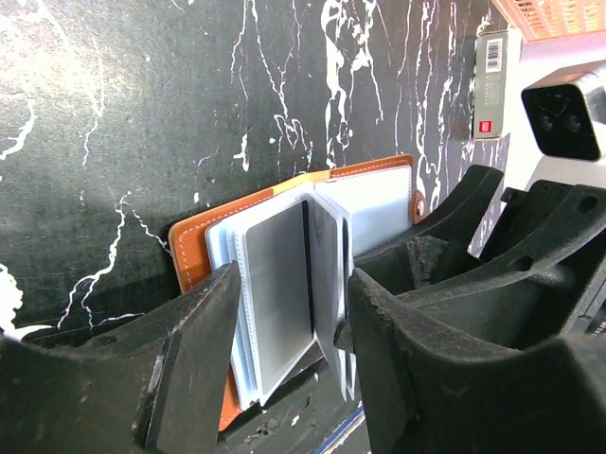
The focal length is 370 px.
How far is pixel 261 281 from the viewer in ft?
0.535

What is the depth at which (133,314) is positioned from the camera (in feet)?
0.447

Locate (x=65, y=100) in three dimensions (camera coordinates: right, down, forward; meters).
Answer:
(-0.068, -0.038, 0.109)

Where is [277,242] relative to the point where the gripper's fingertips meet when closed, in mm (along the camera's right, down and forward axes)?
(-6, -13, 18)

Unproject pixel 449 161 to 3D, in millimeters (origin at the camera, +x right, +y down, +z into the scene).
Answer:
(161, -72, 388)

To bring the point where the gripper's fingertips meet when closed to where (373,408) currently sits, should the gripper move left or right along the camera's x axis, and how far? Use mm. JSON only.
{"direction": "right", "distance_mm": 23}

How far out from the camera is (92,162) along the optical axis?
4.62 inches

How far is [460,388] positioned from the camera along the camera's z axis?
0.049m

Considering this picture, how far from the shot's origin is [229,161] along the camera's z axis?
0.160 m

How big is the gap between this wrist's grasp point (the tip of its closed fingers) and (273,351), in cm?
4.9

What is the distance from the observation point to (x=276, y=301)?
0.565ft

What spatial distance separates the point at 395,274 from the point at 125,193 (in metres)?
0.147

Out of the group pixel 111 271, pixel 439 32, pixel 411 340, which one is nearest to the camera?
pixel 411 340

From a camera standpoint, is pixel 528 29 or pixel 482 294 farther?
pixel 528 29

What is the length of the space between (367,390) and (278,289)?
75 millimetres

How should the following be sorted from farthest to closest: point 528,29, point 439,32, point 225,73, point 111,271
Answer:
point 528,29, point 439,32, point 225,73, point 111,271

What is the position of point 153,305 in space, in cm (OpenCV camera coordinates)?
(-5.5, 2.9, 14.2)

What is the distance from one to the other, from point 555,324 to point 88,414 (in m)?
0.165

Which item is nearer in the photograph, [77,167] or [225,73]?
[77,167]

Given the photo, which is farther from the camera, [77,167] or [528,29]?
[528,29]

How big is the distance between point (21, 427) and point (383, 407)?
73mm

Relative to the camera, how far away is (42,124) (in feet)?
0.345

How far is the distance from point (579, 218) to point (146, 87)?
0.168 metres

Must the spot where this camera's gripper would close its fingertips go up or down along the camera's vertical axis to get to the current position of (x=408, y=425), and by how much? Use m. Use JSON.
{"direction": "down", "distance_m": 0.018}

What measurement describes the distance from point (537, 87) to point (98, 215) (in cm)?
21.4

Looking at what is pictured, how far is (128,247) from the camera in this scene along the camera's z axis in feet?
0.429

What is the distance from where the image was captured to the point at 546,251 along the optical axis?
0.470ft
